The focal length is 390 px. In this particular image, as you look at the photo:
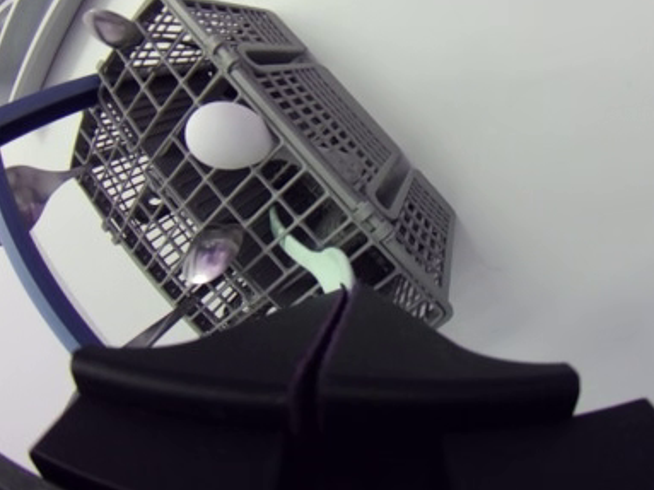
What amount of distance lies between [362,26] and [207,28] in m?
0.123

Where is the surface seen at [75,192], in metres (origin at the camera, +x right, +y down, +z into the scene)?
(-0.326, -0.056, 0.421)

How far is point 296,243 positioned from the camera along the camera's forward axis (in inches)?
6.87

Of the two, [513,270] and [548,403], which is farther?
[513,270]

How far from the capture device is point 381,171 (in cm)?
20.1

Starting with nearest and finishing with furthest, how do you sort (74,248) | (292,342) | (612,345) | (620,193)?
1. (292,342)
2. (620,193)
3. (612,345)
4. (74,248)

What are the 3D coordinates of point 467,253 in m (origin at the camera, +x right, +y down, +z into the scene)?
(0.105, 0.008, 0.279)

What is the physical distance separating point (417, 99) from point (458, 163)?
0.052 m

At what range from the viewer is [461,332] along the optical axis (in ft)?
1.025

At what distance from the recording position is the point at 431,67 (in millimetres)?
228

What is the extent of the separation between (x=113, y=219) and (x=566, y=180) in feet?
1.004

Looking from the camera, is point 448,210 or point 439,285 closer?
point 439,285

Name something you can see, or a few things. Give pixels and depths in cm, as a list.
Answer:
- thin pale green utensil [297,246]: 17.2 cm

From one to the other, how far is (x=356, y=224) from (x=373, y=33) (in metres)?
0.149

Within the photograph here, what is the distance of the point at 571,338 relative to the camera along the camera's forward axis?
28.0 centimetres

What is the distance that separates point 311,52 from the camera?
250mm

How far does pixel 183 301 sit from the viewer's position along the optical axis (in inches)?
8.84

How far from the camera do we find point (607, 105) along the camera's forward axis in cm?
19.5
